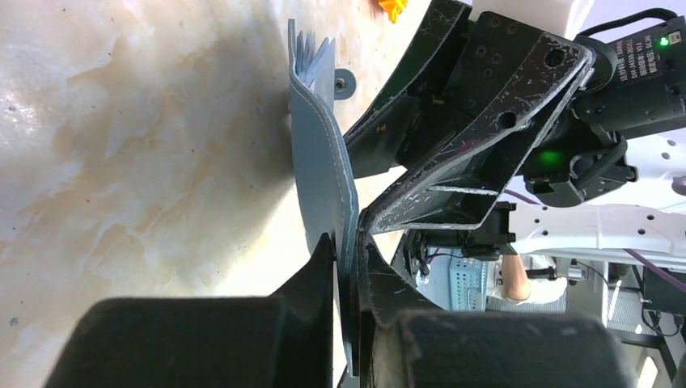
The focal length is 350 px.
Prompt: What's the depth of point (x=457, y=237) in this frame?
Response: 55.9 centimeters

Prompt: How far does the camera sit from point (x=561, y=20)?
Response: 16.7 centimeters

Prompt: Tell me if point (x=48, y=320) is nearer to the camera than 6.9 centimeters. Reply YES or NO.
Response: NO

